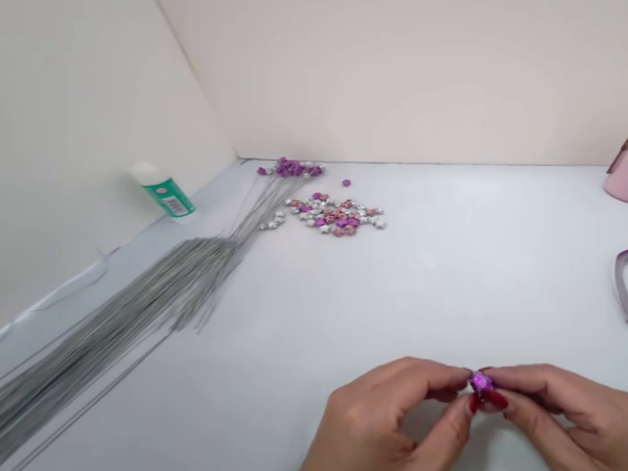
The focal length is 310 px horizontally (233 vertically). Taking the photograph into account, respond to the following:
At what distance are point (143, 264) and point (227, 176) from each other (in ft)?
0.635

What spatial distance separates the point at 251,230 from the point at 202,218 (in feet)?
0.227

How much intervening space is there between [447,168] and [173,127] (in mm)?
393

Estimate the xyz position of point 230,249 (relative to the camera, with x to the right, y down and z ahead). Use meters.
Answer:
(-0.086, 0.016, 0.399)

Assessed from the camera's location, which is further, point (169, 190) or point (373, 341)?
point (169, 190)

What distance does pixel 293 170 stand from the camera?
1.608 ft

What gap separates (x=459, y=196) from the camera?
395 millimetres

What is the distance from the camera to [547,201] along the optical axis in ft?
1.174

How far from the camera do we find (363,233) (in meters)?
0.384

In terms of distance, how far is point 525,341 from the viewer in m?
0.251

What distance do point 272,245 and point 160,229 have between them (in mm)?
144

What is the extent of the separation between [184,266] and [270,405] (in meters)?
0.194

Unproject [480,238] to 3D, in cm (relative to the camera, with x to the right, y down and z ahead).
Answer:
(19.4, 0.9, 34.1)

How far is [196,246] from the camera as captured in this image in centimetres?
41.0

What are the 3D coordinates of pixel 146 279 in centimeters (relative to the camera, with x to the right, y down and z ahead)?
(-15.6, 5.2, 38.6)

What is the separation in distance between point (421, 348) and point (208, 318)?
193mm

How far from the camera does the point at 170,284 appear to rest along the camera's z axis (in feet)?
1.234

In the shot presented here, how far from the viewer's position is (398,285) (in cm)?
32.0

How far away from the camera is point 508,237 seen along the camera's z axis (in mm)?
330
